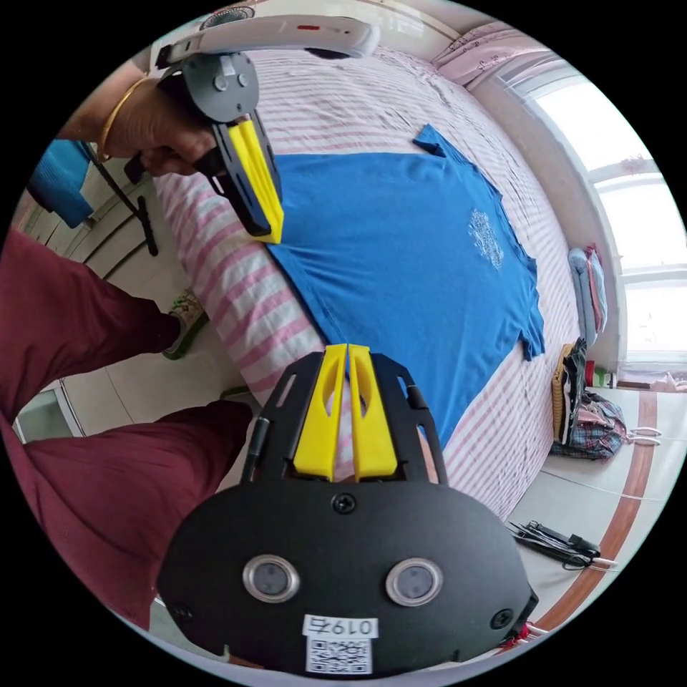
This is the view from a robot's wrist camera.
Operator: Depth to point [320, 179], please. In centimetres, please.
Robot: Its depth is about 36.2cm.
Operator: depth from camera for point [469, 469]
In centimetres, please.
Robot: About 51.6cm.
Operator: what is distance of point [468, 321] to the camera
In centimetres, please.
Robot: I'd say 50.3cm.
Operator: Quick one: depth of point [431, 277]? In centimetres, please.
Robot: It's roughly 45.7cm from the lens.
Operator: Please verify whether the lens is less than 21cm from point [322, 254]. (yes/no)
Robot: no
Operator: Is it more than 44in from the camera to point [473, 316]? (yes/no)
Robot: no
